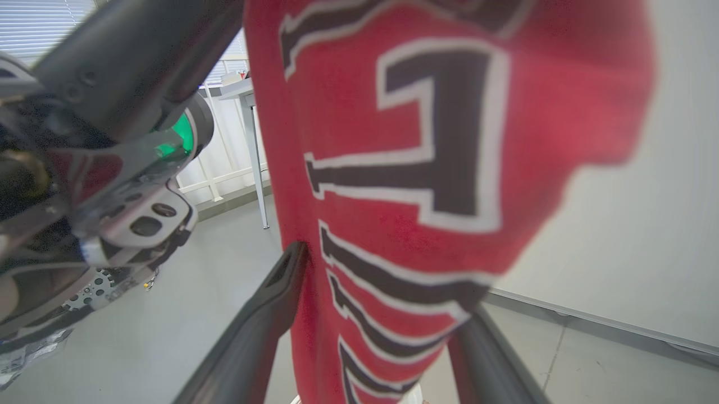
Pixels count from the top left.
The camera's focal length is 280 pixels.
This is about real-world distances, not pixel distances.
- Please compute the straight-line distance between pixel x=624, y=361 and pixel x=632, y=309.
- ~14.2 centimeters.
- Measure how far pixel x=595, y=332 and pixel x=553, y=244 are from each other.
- ~24.0 centimeters.
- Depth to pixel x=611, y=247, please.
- ~55.1 centimeters.
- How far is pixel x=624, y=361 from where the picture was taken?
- ~60.3 centimeters.
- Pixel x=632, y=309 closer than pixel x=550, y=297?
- Yes.
